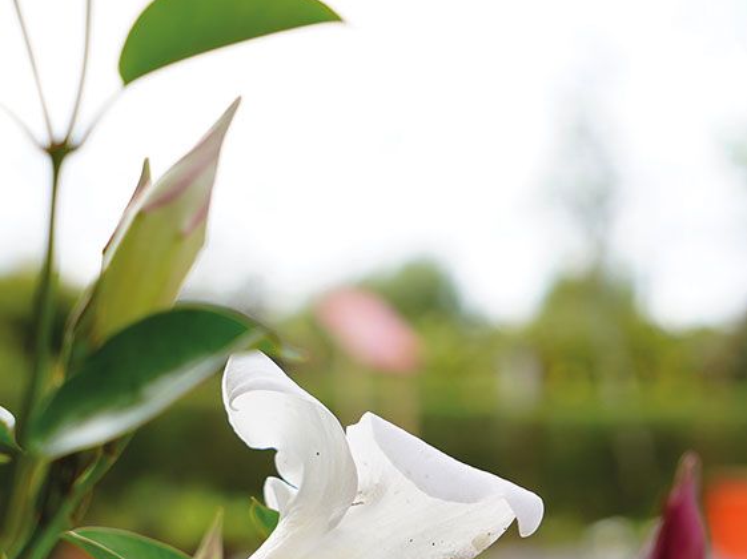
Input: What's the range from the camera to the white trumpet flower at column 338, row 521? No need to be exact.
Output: 304 millimetres
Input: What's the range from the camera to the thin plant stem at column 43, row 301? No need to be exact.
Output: 272 millimetres
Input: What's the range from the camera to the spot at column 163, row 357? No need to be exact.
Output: 256 millimetres
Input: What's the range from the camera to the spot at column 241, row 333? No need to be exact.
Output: 252 millimetres
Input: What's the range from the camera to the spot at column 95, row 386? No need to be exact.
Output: 258 millimetres
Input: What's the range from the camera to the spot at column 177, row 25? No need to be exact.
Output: 297 millimetres
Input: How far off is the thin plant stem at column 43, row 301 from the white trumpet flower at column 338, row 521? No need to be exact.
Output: 64 millimetres
